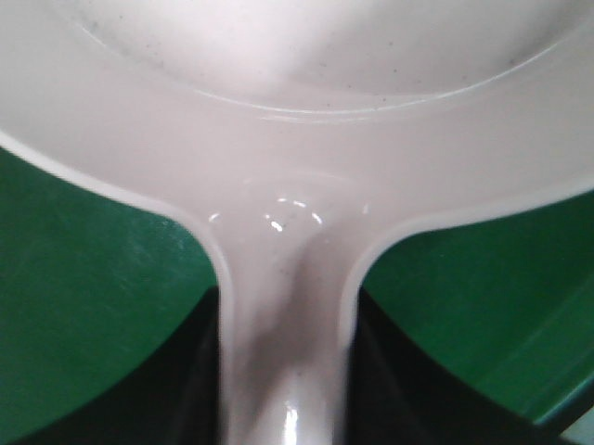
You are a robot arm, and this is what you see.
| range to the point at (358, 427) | 2.4 inches |
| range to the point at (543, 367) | 7.5 inches |
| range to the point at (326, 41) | 4.7 inches |
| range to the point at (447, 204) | 4.4 inches |
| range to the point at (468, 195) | 4.4 inches |
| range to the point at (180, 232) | 6.4 inches |
